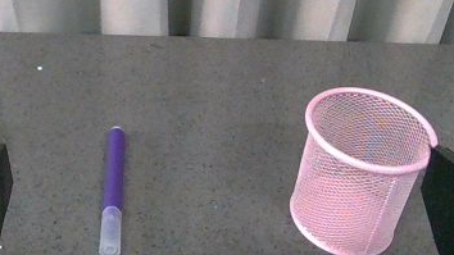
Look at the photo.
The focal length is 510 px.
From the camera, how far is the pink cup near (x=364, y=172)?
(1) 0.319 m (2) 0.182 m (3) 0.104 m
(1)
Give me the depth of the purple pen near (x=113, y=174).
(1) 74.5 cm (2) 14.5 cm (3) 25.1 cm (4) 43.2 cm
(4)
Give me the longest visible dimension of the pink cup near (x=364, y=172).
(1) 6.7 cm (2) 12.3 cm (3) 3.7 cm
(2)
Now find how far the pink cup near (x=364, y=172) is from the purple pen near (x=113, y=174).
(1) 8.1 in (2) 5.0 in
(1)
